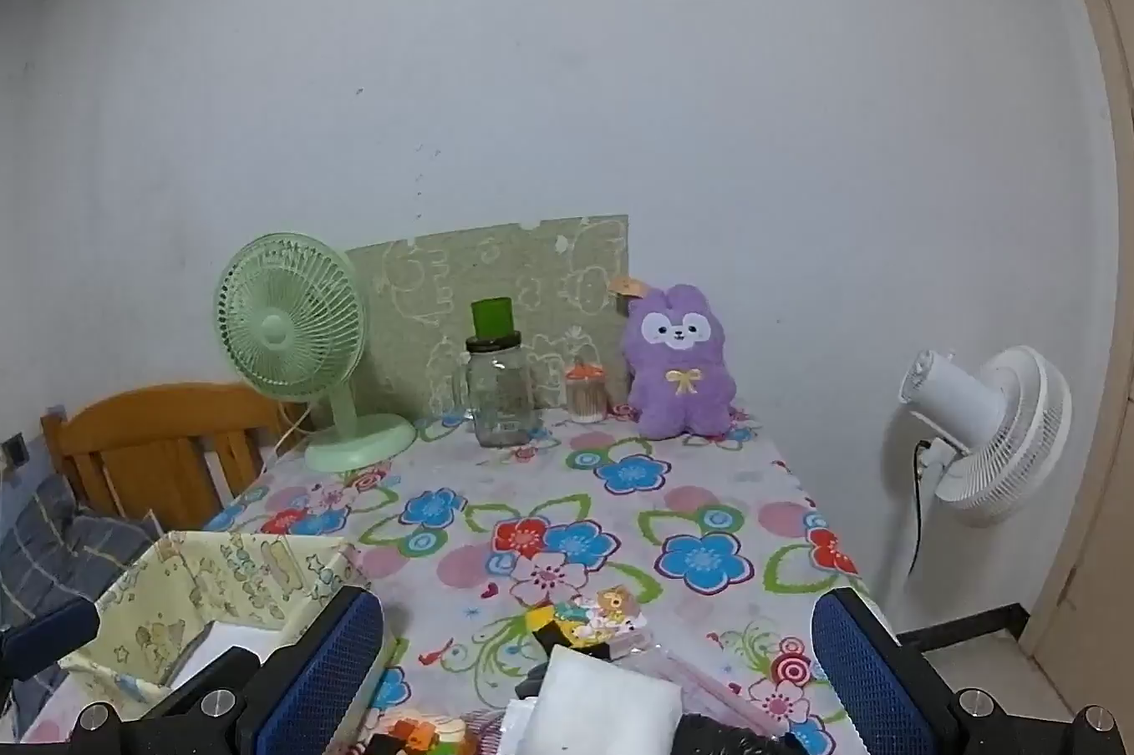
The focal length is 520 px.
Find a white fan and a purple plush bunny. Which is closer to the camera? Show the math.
White fan: pixel (1003, 424), depth ≈ 56.6 cm
Purple plush bunny: pixel (673, 333), depth ≈ 65.4 cm
Comparison: 56.6 < 65.4
Closer: white fan
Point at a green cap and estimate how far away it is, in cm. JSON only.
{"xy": [492, 315], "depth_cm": 61.3}
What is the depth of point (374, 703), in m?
0.289
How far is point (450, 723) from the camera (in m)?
0.250
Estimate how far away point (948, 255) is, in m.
0.679
